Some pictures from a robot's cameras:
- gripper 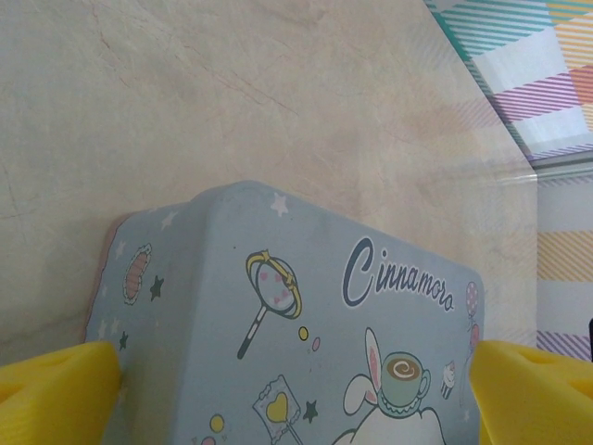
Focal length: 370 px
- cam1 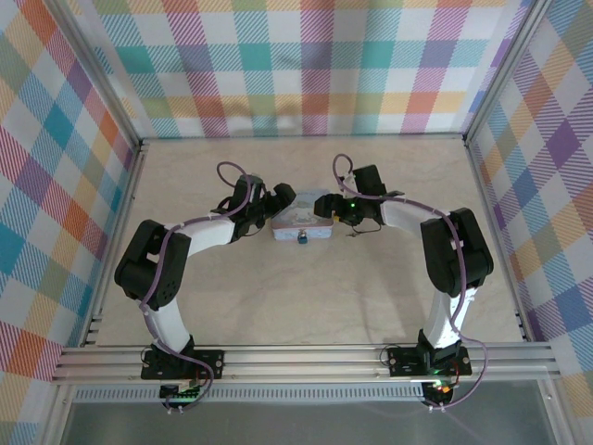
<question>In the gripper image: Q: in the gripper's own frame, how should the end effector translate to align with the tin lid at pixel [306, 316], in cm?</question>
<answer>0.3 centimetres to the right and 0.7 centimetres up.</answer>
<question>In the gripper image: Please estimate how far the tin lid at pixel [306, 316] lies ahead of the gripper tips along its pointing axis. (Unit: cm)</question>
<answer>0.9 centimetres.</answer>
